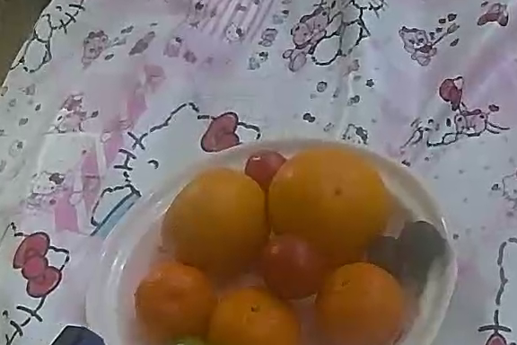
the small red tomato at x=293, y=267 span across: 3.2 centimeters
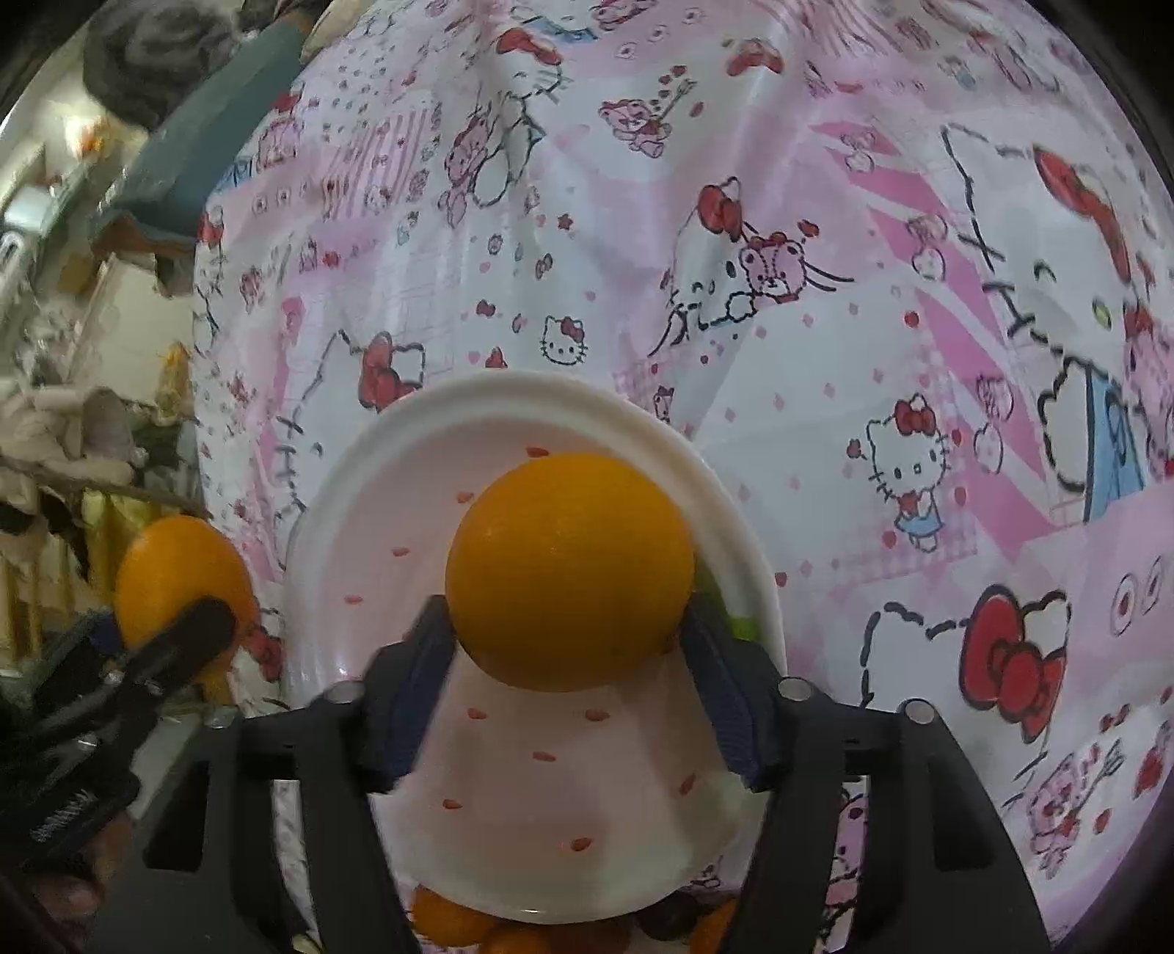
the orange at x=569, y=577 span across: 6.2 centimeters
